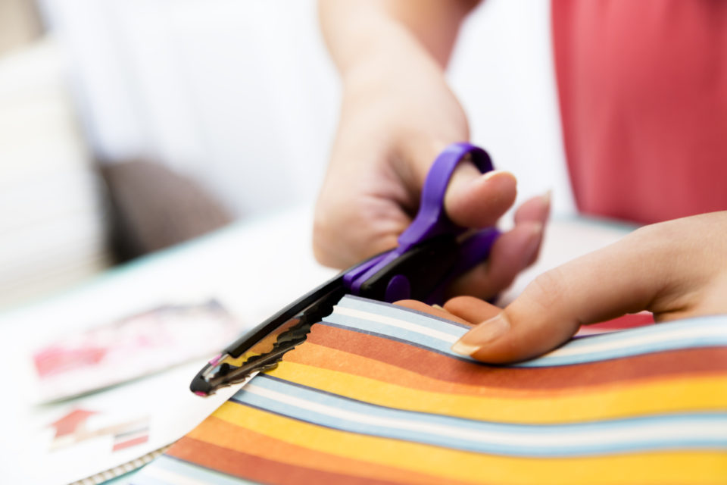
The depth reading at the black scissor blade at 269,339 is thirty-two centimetres.
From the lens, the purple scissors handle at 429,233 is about forty-one centimetres away.
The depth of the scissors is thirty-five centimetres.
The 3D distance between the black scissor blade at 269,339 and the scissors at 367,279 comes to five centimetres.
